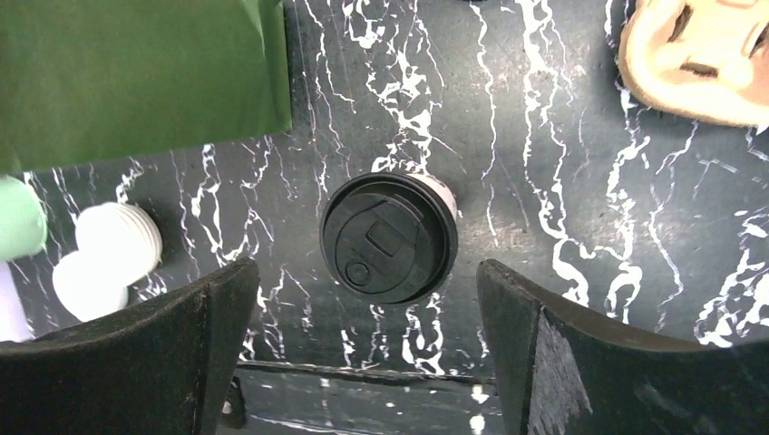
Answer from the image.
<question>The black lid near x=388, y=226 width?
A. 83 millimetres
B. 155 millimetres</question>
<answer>A.</answer>
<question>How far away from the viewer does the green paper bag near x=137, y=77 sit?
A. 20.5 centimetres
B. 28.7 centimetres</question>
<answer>A.</answer>
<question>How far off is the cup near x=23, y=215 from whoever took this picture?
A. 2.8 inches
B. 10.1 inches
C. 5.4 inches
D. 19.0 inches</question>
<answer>D.</answer>
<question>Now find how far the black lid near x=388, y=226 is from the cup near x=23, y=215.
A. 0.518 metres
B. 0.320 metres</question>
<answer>A.</answer>
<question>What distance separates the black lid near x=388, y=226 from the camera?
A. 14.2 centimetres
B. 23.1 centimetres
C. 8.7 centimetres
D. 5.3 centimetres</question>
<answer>B.</answer>
